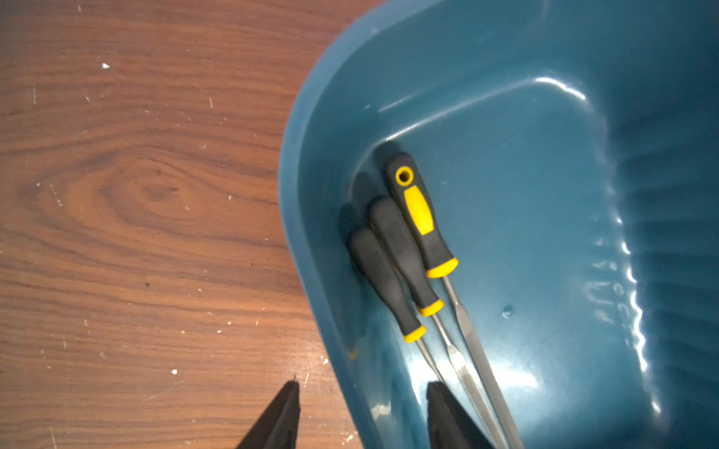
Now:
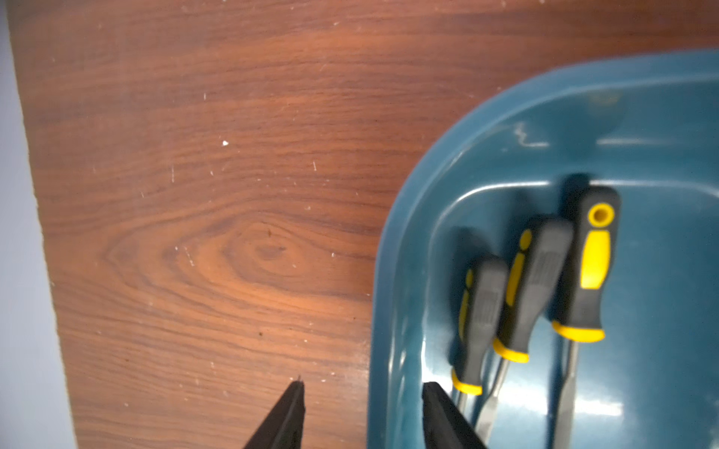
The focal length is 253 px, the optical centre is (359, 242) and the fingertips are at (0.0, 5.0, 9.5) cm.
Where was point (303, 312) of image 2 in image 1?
[197, 258]
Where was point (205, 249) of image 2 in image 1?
[78, 186]
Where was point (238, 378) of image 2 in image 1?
[119, 337]
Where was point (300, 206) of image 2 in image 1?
[195, 144]
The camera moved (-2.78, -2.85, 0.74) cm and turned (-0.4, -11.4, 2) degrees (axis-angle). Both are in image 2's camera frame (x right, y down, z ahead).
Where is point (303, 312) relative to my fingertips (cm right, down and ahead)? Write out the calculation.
Same point in image 1: (197, 258)
Lens distortion: small
Corrected for the turn = (197, 258) rotated by (0.4, 11.4, -2) degrees = (261, 259)
Disparity in y = 259 - 312 = -53 px
Pixels from centre = 259 - 242 = 17 px
Depth = (focal length · move down - pixels from centre · move ahead) / disparity = (253 · (-2.85) - 17 · 0.74) / (-53) = (-721.05 - 12.58) / (-53) = -733.63 / (-53) = 13.8 cm
Right of the camera ≈ -3.0 cm
Down from the camera ≈ 3.5 cm
Offset = (right, down, depth) - fingertips = (-3.0, 3.5, 13.8) - (0.0, 5.0, 9.5) = (-3.0, -1.5, 4.3) cm
If I closed now, would that point be between the fingertips? no
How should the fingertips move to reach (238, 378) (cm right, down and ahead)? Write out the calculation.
Same point in image 1: (119, 337)
Lens distortion: small
Corrected for the turn = (119, 337) rotated by (0.4, 11.4, -2) degrees = (204, 328)
Disparity in y = 328 - 378 = -50 px
Pixels from centre = 328 - 242 = 86 px
Depth = (focal length · move down - pixels from centre · move ahead) / disparity = (253 · (-2.85) - 86 · 0.74) / (-50) = (-721.05 - 63.64) / (-50) = -784.69 / (-50) = 15.7 cm
Right of the camera ≈ -7.5 cm
Down from the camera ≈ 7.9 cm
Offset = (right, down, depth) - fingertips = (-7.5, 7.9, 15.7) - (0.0, 5.0, 9.5) = (-7.5, 2.9, 6.2) cm
If I closed now, would that point be between the fingertips? no
